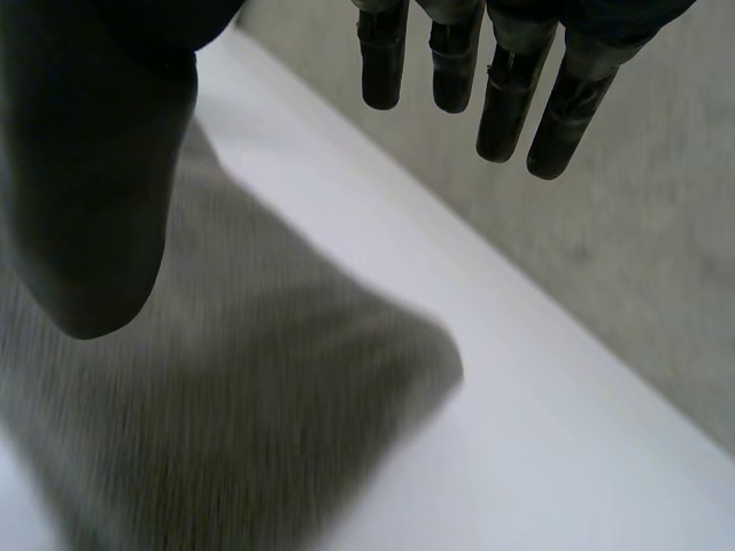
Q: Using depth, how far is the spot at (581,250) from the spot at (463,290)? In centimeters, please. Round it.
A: 20
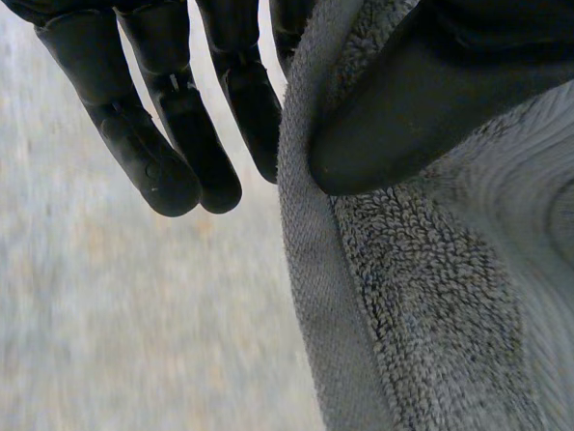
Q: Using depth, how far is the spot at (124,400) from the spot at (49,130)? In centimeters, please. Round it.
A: 37
